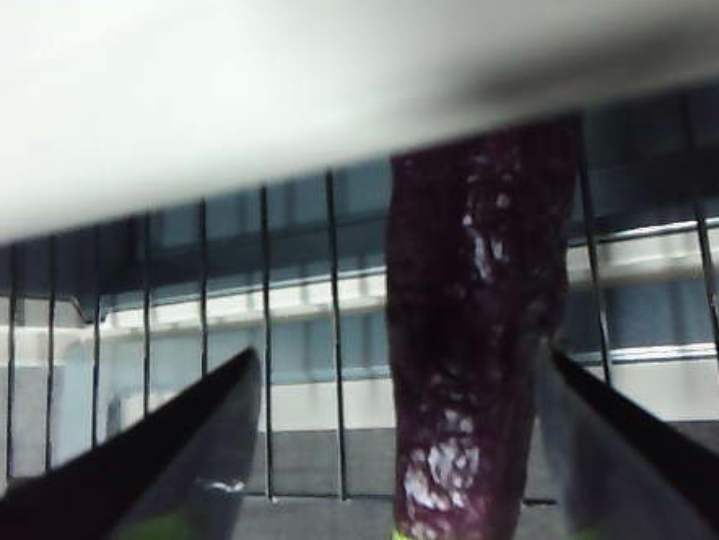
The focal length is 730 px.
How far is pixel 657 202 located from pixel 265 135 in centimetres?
13.5

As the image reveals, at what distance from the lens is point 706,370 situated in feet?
0.62

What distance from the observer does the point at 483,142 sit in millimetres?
135

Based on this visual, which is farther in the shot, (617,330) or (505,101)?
(617,330)

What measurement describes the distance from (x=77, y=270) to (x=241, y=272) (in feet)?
0.22

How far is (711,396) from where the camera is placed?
0.19m

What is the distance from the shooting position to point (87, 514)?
77 millimetres

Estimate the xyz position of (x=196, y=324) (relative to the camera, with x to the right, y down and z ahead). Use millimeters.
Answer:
(-61, 20, 282)

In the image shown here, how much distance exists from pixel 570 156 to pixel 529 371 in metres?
0.04

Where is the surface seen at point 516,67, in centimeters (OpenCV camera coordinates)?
(1.6, -2.1, 7.5)

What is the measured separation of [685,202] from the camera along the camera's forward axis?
0.19 metres

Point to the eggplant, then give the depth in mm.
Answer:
[472,327], 137 mm

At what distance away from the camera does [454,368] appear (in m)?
0.14

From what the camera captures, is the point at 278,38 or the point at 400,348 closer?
the point at 278,38

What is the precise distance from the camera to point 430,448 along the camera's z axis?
0.14 meters

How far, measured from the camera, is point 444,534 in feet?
0.47

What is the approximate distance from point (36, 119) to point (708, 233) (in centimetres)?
16.5

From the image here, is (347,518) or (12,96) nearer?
(12,96)
